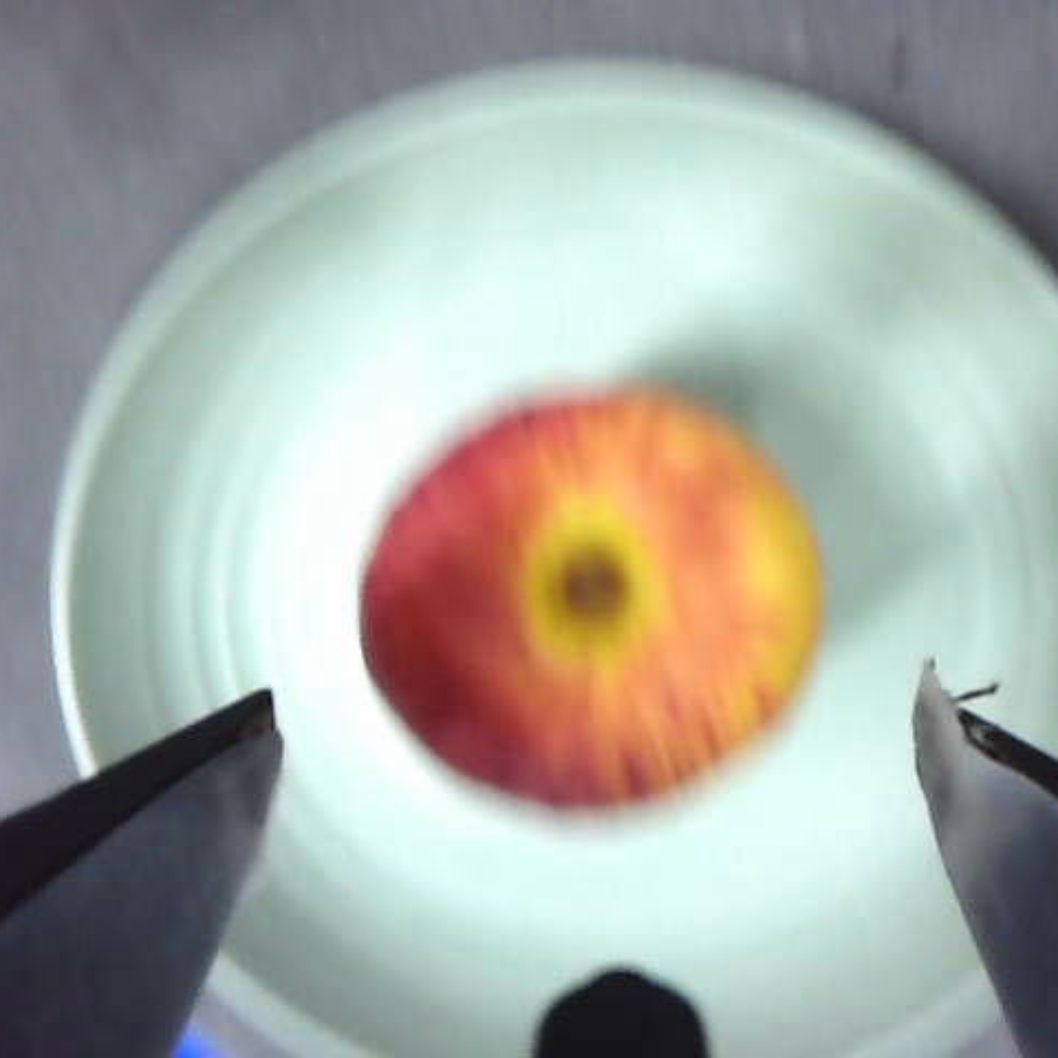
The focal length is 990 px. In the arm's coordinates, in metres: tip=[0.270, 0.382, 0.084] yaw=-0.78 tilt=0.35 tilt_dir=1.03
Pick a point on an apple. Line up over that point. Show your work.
Apple: at (589, 594)
Spot straight below the gripper: (607, 711)
Gap right in the picture ≈ -0.003 m
Gap up in the picture ≈ 0.017 m
Picture right, in the arm's axes = (cos(yaw), sin(yaw)) = (cos(-0.78), sin(-0.78)) = (0.711, -0.703)
Picture up, in the arm's axes = (-sin(yaw), cos(yaw)) = (0.703, 0.711)
Move = gap right × picture right + gap up × picture up = -0.003 × (0.711, -0.703) + 0.017 × (0.703, 0.711) = (0.010, 0.014) m
Goal = tip + move = (0.270, 0.382) + (0.010, 0.014) = (0.280, 0.396) m
Length of the move = √(0.010² + 0.014²) = 0.017 m
Lined up already (within 0.02 m)? 0.017 < 0.02, so yes
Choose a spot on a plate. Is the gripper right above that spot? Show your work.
Plate: at (278, 329)
Spot straight below the gripper: (607, 711)
Gap right in the picture ≈ -0.070 m
Gap up in the picture ≈ 0.062 m
Picture right, in the arm's axes = (cos(yaw), sin(yaw)) = (cos(-0.78), sin(-0.78)) = (0.711, -0.703)
Picture up, in the arm's axes = (-sin(yaw), cos(yaw)) = (0.703, 0.711)
Move = gap right × picture right + gap up × picture up = -0.070 × (0.711, -0.703) + 0.062 × (0.703, 0.711) = (-0.006, 0.093) m
Goal = tip + move = (0.270, 0.382) + (-0.006, 0.093) = (0.264, 0.475) m
Length of the move = √((-0.006)² + 0.093²) = 0.093 m
Lined up (within 0.02 m)? 0.093 ≥ 0.02, so no
